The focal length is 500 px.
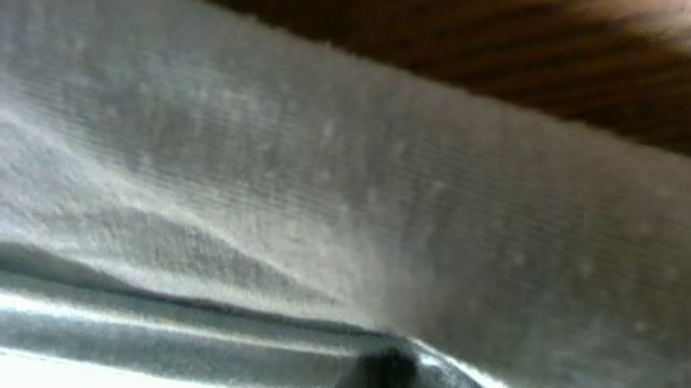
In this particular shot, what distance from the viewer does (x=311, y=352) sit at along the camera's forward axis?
0.096 metres

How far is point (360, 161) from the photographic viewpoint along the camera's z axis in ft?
0.211

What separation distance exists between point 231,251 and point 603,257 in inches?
2.24

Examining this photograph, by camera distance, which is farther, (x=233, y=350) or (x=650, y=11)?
(x=233, y=350)

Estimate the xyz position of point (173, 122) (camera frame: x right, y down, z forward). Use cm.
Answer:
(-2.3, -1.0, 6.8)

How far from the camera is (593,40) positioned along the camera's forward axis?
0.055 meters

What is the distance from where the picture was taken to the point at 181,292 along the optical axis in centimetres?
9.4

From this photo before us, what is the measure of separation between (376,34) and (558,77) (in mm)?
23

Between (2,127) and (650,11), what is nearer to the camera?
(650,11)

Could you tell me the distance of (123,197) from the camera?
83 mm

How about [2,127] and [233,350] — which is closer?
[2,127]

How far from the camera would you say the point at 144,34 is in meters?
0.066

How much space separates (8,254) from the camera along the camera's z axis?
0.325 feet

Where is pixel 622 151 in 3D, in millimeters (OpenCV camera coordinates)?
(35, -5, 60)

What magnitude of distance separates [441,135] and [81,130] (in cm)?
4.9

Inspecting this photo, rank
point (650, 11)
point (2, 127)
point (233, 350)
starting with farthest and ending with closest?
point (233, 350), point (2, 127), point (650, 11)

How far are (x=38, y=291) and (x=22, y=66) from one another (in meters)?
0.052

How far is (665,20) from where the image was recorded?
5.1cm

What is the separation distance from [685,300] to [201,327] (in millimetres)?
82

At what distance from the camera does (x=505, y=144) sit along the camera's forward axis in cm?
6.1

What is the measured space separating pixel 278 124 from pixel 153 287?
1.90 inches

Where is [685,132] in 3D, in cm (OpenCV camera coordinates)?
(4.3, -0.8, 5.8)

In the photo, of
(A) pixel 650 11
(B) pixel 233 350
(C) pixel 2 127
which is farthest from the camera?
(B) pixel 233 350
